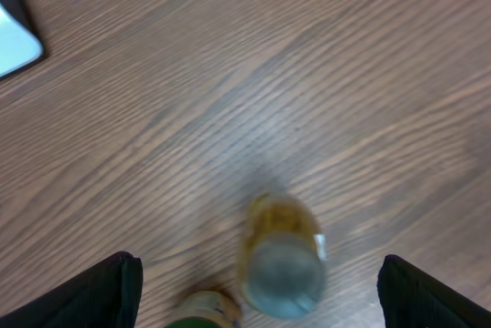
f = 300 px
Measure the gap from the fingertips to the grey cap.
0.8 inches
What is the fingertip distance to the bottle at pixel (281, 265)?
0.7 inches
